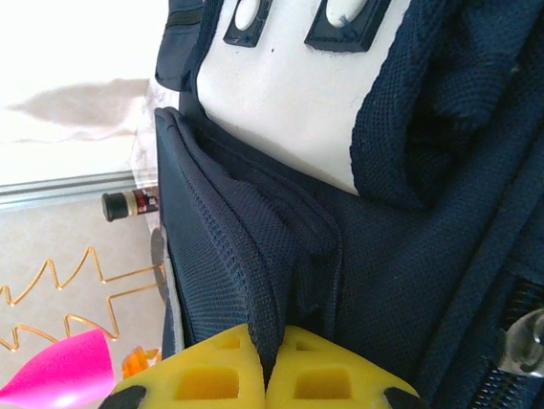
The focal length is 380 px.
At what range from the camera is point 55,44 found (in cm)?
47.0

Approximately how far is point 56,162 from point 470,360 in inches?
30.56

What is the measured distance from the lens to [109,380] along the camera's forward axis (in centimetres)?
45.2

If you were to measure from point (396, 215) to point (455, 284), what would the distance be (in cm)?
1.9

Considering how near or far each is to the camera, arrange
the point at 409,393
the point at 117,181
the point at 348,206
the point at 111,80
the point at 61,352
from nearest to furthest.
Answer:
the point at 409,393, the point at 348,206, the point at 61,352, the point at 111,80, the point at 117,181

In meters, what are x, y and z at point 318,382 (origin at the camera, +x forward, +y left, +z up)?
(0.071, -0.009, -0.034)

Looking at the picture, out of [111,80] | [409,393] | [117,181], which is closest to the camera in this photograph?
[409,393]

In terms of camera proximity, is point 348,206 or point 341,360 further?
point 348,206

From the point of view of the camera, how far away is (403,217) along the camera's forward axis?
83 millimetres

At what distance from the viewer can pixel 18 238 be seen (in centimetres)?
70.1

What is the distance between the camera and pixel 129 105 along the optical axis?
0.637 meters

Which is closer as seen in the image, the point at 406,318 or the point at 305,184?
the point at 406,318

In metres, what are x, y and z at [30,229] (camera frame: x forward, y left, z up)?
(0.718, 0.471, -0.048)

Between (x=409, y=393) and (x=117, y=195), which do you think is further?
(x=117, y=195)

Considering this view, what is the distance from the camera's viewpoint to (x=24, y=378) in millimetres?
423

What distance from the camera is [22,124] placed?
57.7 centimetres

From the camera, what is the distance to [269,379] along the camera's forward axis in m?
0.068

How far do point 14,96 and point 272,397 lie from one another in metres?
0.615

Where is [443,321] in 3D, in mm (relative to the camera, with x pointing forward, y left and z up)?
(75, -34, -23)

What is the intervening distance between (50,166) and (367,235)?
0.765 meters

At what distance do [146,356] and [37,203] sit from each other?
41.4cm

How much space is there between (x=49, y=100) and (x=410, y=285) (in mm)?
620

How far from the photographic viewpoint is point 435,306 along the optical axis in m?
0.076
